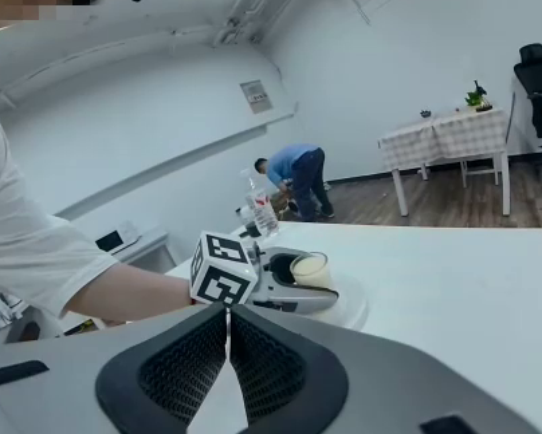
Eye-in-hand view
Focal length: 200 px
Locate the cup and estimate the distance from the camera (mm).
column 310, row 269, 282 mm
